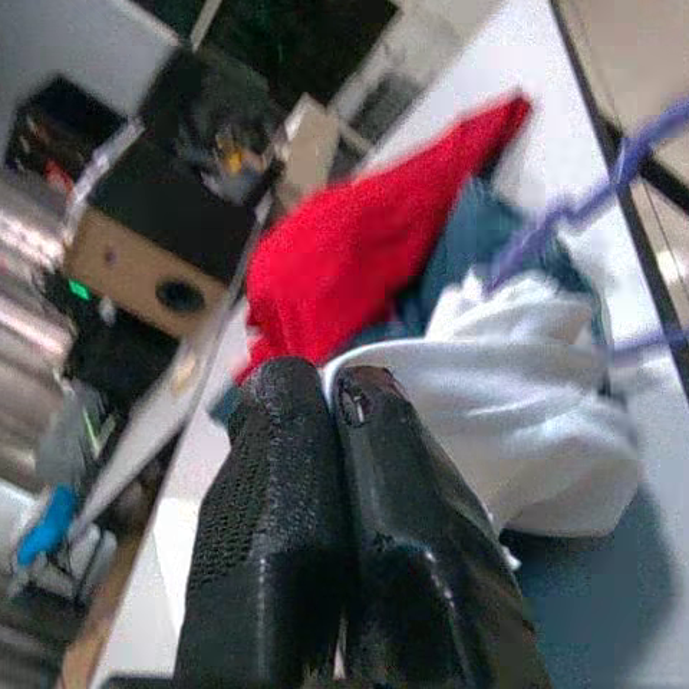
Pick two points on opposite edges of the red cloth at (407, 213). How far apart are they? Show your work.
Actual size: about 26.4 cm
Endpoints: (253, 325), (515, 136)
Size in pixels = sqrt((515 - 253)^2 + (325 - 136)^2) = 323 px
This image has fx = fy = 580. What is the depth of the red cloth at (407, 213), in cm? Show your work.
Distance from the camera = focal length * actual size / size in pixels = 580 * 26.4 / 323 = 47.4 cm
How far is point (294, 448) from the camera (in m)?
0.068
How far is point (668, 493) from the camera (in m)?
0.207
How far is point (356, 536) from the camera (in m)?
0.061
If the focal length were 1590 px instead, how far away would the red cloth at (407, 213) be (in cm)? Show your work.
Distance from the camera = focal length * actual size / size in pixels = 1590 * 26.4 / 323 = 130.0 cm
